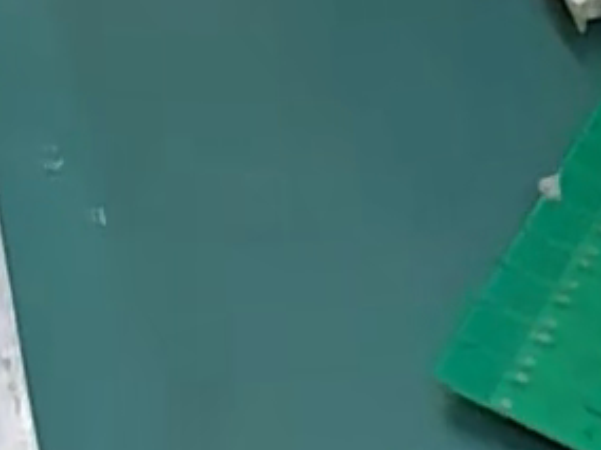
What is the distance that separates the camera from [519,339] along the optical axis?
319 millimetres

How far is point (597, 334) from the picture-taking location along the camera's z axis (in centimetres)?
32.3

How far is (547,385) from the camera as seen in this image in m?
0.313

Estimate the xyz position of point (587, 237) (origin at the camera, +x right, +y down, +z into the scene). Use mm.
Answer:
(77, 3, 339)

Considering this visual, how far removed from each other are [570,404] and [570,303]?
31 mm

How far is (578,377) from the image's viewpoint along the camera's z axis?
315 mm

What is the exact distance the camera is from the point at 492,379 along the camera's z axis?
311 millimetres

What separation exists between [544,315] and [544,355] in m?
0.011

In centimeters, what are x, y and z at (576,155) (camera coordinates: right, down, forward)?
(7.9, -2.0, 35.9)

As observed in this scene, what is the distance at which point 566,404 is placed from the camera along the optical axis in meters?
0.310

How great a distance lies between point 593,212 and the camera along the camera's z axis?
1.133 ft

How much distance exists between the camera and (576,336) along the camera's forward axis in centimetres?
32.3

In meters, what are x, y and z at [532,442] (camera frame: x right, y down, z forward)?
(0.056, 0.053, 0.311)

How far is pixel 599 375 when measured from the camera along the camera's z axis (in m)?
0.315
